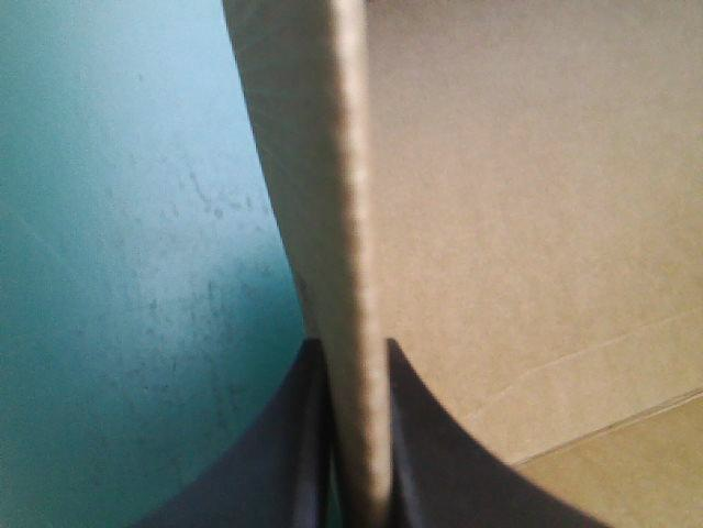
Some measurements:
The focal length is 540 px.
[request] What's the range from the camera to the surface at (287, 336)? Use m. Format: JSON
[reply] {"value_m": 0.321}
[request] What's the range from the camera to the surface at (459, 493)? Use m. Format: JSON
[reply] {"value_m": 0.064}
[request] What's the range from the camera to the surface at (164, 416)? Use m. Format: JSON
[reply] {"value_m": 0.294}
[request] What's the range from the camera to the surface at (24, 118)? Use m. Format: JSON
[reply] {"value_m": 0.316}
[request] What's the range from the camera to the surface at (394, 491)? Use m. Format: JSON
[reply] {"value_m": 0.073}
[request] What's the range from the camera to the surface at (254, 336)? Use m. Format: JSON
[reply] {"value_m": 0.317}
